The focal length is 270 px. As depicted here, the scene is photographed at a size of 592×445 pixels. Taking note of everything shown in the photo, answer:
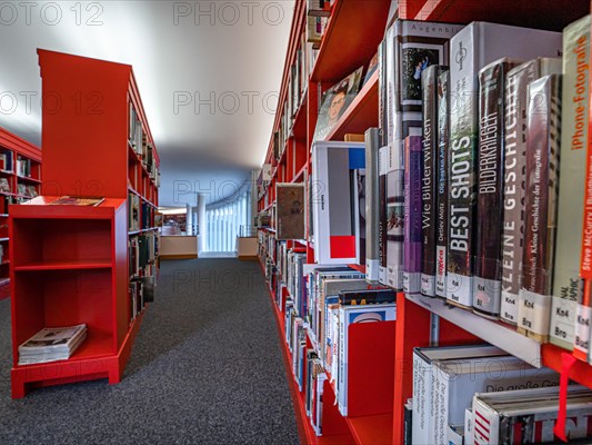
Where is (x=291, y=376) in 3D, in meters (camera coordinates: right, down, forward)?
(-0.03, 0.98, 1.70)

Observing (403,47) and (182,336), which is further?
(182,336)

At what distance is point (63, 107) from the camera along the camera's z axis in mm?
1738

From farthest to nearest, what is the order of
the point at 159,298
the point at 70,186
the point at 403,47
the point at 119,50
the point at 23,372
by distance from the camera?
the point at 159,298 → the point at 119,50 → the point at 70,186 → the point at 23,372 → the point at 403,47

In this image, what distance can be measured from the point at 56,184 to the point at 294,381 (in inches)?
80.7

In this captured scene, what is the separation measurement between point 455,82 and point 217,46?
262 cm

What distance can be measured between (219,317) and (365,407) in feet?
7.81

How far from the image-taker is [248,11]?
2031 millimetres

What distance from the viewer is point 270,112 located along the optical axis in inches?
149

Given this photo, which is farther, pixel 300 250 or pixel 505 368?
pixel 300 250

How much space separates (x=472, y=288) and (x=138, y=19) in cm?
273

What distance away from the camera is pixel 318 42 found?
113 centimetres

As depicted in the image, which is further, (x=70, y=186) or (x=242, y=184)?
(x=242, y=184)

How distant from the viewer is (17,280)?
4.85 feet

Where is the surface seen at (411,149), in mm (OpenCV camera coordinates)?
(179, -114, 430)

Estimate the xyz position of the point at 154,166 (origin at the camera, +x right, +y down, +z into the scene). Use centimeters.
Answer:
(-222, -88, 407)

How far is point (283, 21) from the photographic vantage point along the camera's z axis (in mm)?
2153

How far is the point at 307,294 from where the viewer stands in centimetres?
133

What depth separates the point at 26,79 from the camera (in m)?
2.70

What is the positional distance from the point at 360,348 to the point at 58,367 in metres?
1.87

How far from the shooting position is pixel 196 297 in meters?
3.57

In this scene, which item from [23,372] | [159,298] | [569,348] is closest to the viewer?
[569,348]

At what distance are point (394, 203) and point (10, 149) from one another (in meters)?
5.25
